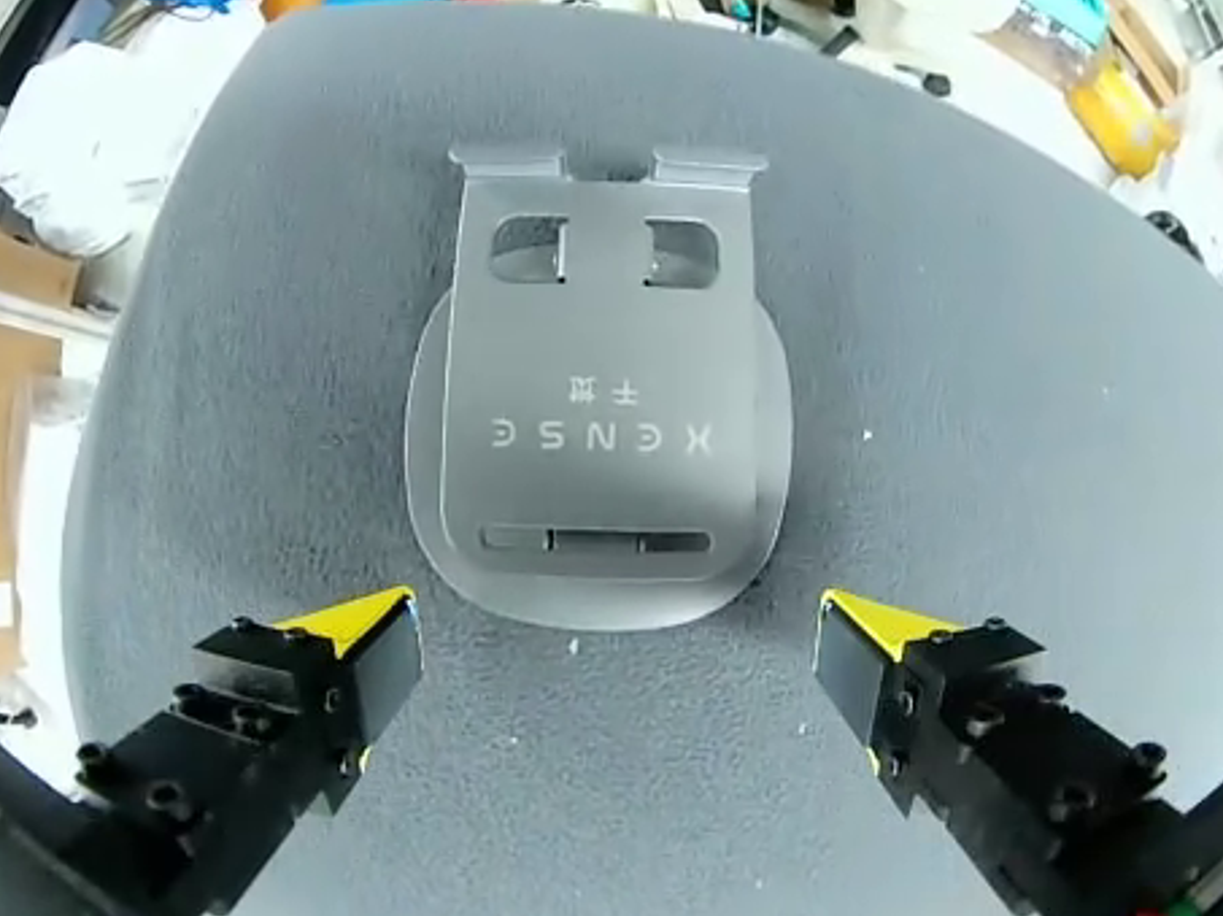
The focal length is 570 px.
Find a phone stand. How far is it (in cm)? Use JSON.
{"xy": [600, 425], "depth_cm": 10.3}
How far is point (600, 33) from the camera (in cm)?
13.1
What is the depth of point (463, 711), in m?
0.11
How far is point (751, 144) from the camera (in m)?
0.13
